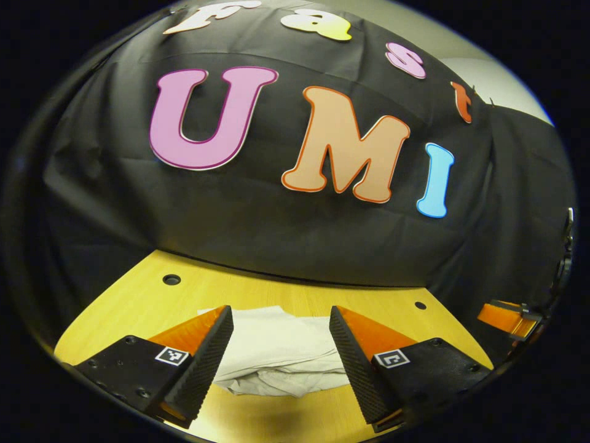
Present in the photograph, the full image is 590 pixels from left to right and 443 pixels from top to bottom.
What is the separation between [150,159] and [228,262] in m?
0.394

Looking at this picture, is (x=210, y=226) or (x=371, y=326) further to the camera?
(x=210, y=226)

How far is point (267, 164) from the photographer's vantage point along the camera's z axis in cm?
42.5

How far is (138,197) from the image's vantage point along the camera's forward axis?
41.4cm

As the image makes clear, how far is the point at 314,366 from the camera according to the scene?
0.282 meters

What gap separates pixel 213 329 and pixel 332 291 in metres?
0.553

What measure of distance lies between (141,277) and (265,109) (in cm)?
60.0

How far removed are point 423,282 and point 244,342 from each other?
73.4 cm

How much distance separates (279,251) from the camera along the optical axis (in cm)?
53.5

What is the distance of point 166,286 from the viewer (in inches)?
16.90

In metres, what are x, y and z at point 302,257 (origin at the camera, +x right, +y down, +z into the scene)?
(0.021, 0.116, 0.551)

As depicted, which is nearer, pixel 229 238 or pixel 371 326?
pixel 371 326

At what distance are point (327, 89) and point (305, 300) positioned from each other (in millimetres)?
635

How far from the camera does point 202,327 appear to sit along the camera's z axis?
4.04 inches

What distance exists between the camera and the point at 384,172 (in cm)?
47.1

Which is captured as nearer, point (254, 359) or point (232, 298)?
point (254, 359)

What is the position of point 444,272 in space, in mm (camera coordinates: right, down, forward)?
(673, 253, 668)

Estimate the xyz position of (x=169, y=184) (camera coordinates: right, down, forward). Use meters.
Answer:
(-0.311, -0.107, 0.414)

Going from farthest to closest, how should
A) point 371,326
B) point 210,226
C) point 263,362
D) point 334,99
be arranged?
point 210,226, point 334,99, point 263,362, point 371,326

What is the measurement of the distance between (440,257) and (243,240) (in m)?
0.742

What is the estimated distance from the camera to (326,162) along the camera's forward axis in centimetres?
44.4

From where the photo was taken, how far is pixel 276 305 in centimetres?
47.7

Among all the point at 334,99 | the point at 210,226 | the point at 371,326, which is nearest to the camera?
the point at 371,326
